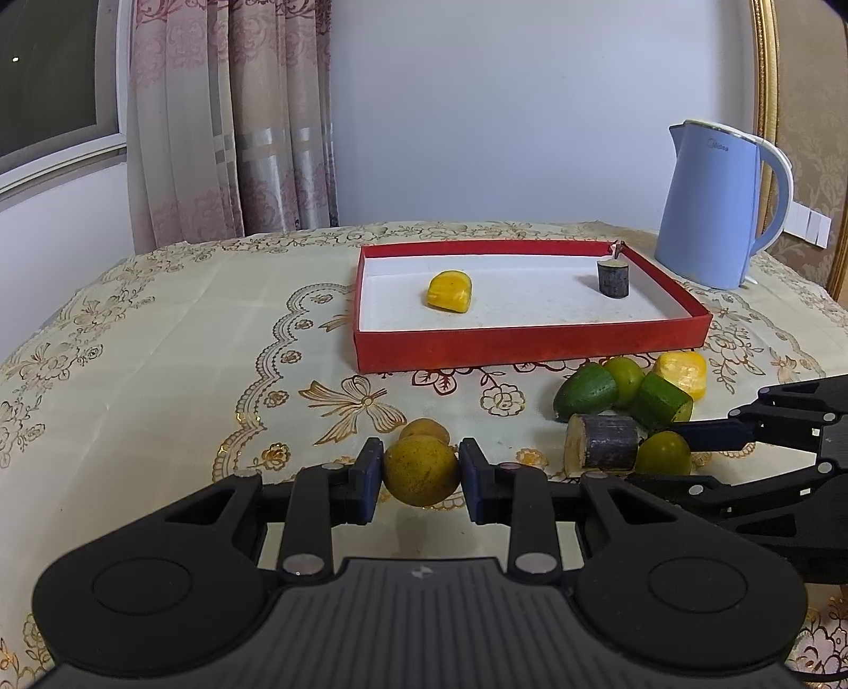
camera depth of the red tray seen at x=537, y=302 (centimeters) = 37.4
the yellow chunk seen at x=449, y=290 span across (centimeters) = 3.9
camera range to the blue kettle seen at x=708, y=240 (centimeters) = 42.2
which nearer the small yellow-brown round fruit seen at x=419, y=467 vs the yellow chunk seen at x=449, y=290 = small yellow-brown round fruit
